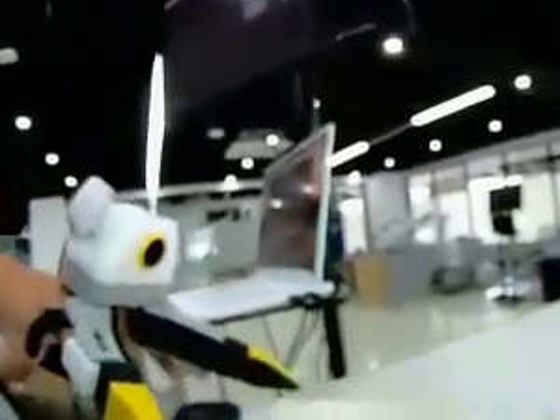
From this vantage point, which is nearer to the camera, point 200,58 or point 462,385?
point 462,385

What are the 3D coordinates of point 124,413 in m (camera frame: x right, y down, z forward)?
(-0.087, 0.100, 0.176)

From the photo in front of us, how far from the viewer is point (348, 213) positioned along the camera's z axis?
18.439ft

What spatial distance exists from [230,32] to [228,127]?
4569mm

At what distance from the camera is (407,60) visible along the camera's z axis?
3.724 metres

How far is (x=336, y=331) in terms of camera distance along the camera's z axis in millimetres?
732

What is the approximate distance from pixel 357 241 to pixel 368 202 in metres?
0.591

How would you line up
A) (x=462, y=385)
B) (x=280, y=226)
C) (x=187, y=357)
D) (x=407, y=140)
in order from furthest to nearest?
(x=407, y=140) > (x=280, y=226) > (x=462, y=385) > (x=187, y=357)

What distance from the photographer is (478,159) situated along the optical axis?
16.609 feet

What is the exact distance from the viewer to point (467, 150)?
515.1cm

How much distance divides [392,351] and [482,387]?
9.803 ft

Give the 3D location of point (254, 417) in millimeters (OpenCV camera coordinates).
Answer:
(-43, 272, 477)

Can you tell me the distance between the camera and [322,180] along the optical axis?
595 millimetres

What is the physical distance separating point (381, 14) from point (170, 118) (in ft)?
1.736

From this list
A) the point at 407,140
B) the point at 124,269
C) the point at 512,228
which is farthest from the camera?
the point at 407,140

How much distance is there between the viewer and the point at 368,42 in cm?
55.5

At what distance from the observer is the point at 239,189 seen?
6.105 meters

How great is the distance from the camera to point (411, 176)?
5.457 m

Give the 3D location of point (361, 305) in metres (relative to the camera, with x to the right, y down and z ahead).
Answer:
(1.119, 1.320, 5.300)

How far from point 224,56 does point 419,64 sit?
11.786 ft

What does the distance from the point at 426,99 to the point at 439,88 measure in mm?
322

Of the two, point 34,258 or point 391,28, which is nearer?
point 391,28

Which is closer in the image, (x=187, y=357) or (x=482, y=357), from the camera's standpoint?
(x=187, y=357)
